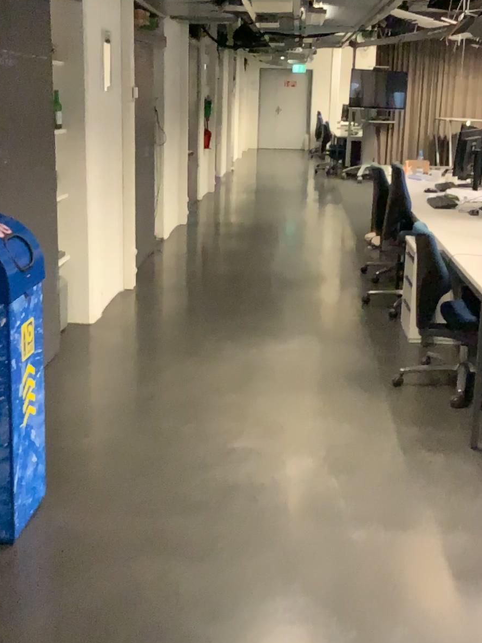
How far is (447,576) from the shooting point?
2839mm

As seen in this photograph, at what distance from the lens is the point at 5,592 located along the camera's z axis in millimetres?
2693

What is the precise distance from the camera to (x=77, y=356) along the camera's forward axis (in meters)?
4.96

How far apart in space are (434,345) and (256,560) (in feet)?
7.82

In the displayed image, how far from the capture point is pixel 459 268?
4.13 meters

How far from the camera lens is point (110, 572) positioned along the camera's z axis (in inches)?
111

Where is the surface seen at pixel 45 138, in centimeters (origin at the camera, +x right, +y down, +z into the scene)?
(-99, -93, 436)

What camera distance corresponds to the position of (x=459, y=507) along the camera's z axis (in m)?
3.31

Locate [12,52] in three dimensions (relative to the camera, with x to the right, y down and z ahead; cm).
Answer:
(-105, -124, 395)

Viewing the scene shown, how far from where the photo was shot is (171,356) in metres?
4.99

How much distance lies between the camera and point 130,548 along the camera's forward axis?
117 inches

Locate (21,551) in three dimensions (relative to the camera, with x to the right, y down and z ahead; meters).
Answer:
(-0.73, 0.77, 2.93)

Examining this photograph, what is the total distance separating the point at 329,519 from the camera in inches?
126
